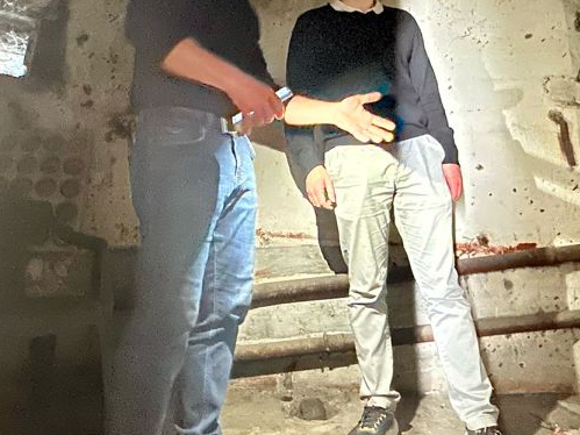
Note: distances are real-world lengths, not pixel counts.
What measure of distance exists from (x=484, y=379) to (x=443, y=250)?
0.53 metres

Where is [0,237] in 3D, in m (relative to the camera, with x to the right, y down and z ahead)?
(-1.58, 0.09, 2.83)

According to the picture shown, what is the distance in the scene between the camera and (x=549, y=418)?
9.86 ft

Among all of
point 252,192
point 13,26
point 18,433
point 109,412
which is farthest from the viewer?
point 13,26

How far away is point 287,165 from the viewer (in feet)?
11.0

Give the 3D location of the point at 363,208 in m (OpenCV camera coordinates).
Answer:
(0.33, -0.07, 2.56)

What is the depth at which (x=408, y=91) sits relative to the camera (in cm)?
261

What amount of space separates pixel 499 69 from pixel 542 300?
139 centimetres

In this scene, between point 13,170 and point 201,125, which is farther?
point 13,170

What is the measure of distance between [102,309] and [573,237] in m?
2.74

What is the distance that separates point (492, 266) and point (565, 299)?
47 cm

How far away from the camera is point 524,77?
3.28 metres

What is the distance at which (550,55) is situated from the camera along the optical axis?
328 cm

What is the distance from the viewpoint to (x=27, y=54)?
2.98m

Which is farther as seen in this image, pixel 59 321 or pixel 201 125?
pixel 59 321

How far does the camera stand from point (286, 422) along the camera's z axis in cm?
277

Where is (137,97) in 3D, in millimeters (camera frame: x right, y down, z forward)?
(-491, -393, 1618)

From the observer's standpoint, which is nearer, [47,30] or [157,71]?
[157,71]

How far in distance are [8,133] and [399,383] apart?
2662 millimetres

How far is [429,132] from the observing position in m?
2.58

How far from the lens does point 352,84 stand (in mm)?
2654

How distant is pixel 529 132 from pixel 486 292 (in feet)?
3.27

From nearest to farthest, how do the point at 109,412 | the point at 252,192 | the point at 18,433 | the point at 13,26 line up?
the point at 109,412 → the point at 252,192 → the point at 18,433 → the point at 13,26
